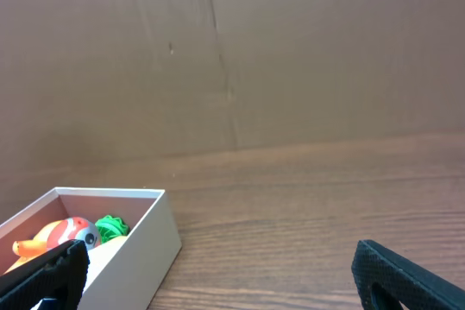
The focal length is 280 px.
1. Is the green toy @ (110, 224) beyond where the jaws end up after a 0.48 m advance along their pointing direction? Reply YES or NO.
NO
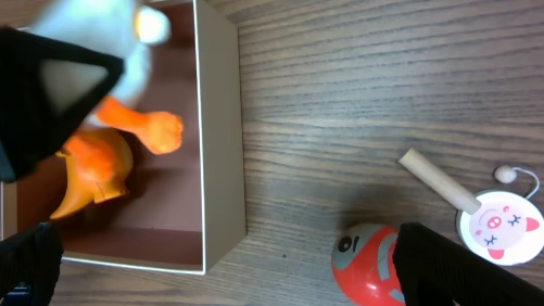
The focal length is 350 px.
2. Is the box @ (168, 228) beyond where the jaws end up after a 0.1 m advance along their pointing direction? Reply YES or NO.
YES
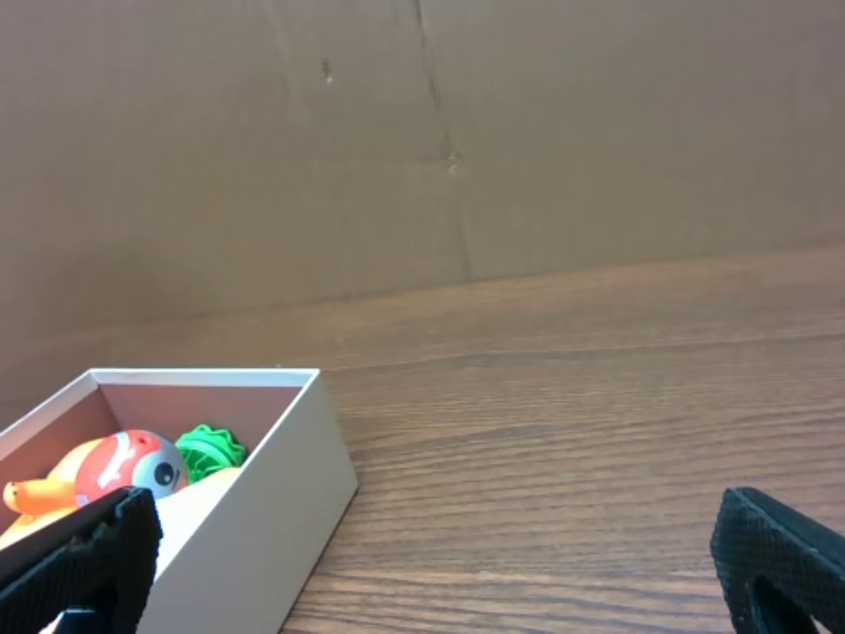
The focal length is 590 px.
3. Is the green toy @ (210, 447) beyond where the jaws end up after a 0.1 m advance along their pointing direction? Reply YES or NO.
YES
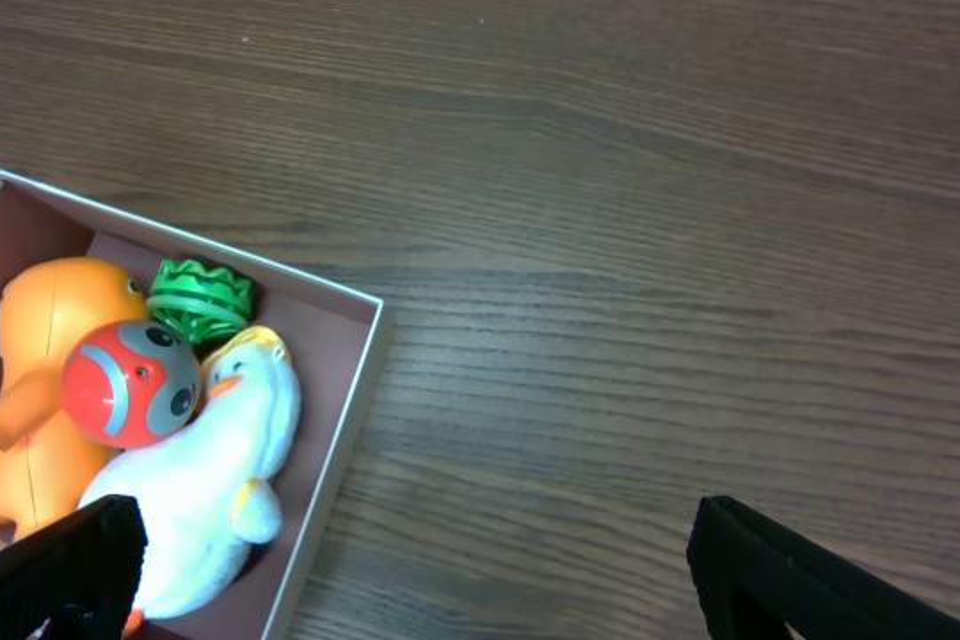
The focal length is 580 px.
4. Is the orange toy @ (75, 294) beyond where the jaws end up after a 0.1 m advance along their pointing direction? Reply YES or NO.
YES
